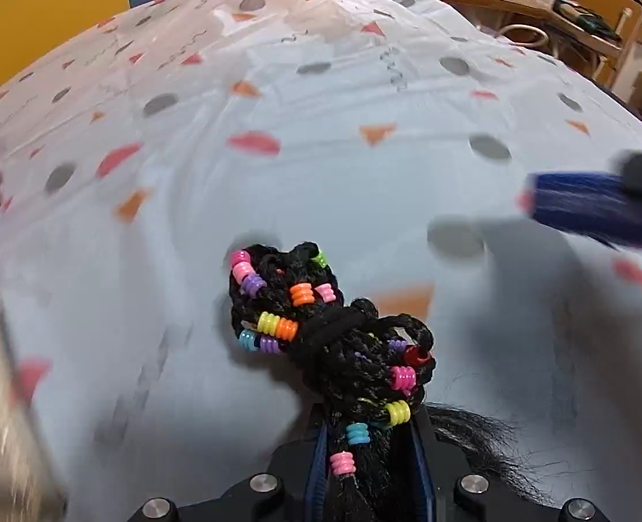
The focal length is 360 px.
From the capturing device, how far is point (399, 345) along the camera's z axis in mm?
110

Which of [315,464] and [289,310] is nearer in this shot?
[315,464]

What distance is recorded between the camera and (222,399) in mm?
124

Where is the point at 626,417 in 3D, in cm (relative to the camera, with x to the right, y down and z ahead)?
(13.9, 6.5, 10.6)

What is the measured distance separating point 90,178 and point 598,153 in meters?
0.407

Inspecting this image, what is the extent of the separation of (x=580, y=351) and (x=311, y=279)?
126 mm

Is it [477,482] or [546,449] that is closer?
[477,482]

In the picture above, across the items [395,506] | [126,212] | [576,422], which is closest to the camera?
[395,506]

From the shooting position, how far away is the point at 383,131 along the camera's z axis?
0.744 ft

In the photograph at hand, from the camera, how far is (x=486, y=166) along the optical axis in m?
0.209

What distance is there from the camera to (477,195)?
0.192m

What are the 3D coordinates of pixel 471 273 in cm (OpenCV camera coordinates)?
(7.1, 0.5, 15.8)

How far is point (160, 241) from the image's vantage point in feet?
0.565

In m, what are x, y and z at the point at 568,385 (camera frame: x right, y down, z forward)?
(0.106, 0.050, 0.120)

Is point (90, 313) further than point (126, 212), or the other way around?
point (126, 212)

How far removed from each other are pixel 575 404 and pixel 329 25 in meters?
0.383

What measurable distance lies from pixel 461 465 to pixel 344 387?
42 millimetres

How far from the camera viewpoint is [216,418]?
0.120 m

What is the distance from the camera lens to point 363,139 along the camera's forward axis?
0.725 feet

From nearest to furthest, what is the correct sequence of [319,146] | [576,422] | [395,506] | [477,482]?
1. [477,482]
2. [395,506]
3. [576,422]
4. [319,146]

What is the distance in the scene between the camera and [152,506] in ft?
0.198

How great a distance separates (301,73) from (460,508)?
0.309 m

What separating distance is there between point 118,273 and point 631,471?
263 mm
